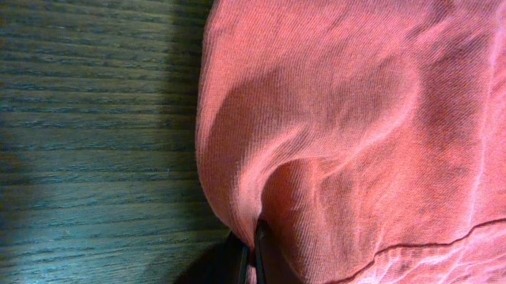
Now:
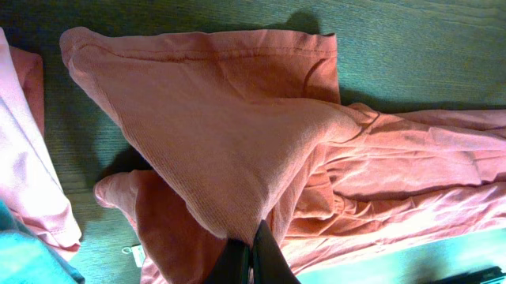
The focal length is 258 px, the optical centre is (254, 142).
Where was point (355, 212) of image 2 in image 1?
out of view
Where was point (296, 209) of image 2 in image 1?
out of view
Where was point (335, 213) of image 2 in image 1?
out of view
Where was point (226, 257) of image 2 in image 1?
on the gripper
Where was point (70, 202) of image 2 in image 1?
out of view
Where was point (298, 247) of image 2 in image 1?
out of view
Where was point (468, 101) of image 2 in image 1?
out of view
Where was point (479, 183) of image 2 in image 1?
out of view
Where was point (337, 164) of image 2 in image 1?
out of view
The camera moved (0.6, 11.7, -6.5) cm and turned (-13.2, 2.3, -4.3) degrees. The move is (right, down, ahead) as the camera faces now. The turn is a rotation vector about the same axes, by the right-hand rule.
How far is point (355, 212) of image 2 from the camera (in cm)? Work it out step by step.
Match in image 1: out of view, so can't triangulate
Depth by eye ≈ 31.0 cm
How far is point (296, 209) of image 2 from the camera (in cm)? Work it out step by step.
Match in image 1: out of view, so can't triangulate
Depth by eye ≈ 26.2 cm
